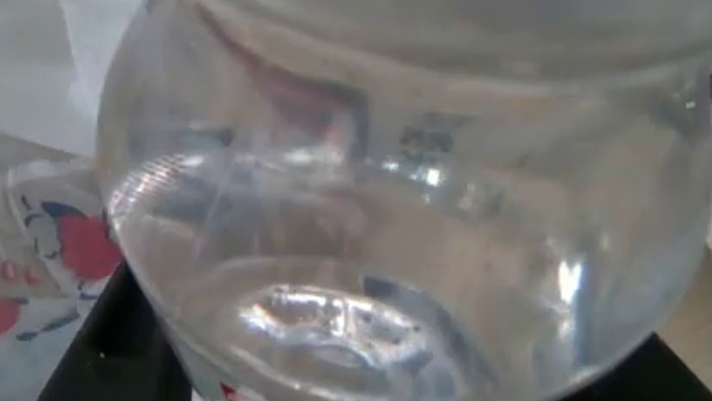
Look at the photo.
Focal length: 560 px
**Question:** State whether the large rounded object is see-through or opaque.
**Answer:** It is see-through.

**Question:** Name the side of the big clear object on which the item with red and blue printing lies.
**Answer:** The left side

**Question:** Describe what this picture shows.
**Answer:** A blurry close-up shows a large, clear, rounded container full of reflections, with black gripper-like parts at the bottom and a white item with red and blue printing at the left.

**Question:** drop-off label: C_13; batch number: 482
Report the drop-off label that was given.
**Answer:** The drop-off label is C_13.

**Question:** Give me the range from the camera to the point at <16, 309>. (Unit: millimetres) A rough figure will do.
**Answer:** 234 mm.

